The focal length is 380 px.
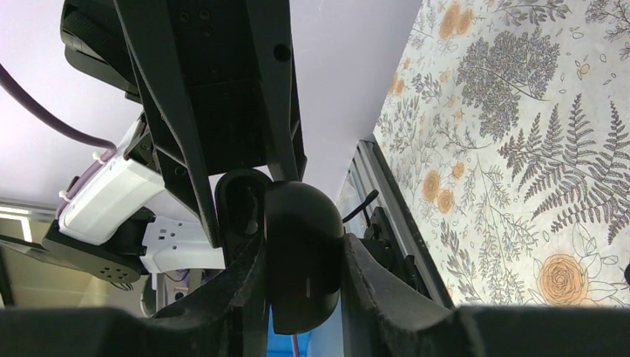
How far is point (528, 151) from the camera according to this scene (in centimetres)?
32.8

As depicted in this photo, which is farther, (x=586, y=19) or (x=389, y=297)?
(x=586, y=19)

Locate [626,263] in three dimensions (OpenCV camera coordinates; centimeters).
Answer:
(19.3, 5.2, 23.2)

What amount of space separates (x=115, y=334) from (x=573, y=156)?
1.079 feet

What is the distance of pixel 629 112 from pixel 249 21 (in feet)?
0.817

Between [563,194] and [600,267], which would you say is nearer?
[600,267]

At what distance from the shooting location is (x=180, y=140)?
15.5 centimetres

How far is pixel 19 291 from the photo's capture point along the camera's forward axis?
293.4 cm

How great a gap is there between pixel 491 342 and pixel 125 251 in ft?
1.661

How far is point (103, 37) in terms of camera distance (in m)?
0.239

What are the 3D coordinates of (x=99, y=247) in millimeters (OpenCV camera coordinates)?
(-261, 83, 446)

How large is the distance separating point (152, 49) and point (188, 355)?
0.146m

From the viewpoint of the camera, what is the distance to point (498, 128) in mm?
371

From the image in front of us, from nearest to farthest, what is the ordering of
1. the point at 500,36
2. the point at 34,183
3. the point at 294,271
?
the point at 294,271 → the point at 500,36 → the point at 34,183

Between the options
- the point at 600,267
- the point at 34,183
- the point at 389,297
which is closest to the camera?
the point at 389,297

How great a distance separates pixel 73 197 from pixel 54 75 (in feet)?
1.186

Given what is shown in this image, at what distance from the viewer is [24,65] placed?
644 millimetres

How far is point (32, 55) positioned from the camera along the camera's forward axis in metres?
0.636

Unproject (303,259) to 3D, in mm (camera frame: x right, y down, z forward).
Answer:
(-4, 26, 120)

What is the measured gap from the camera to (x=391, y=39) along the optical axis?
679mm

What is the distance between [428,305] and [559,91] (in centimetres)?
30.5

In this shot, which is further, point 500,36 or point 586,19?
point 500,36

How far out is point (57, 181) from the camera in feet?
2.535
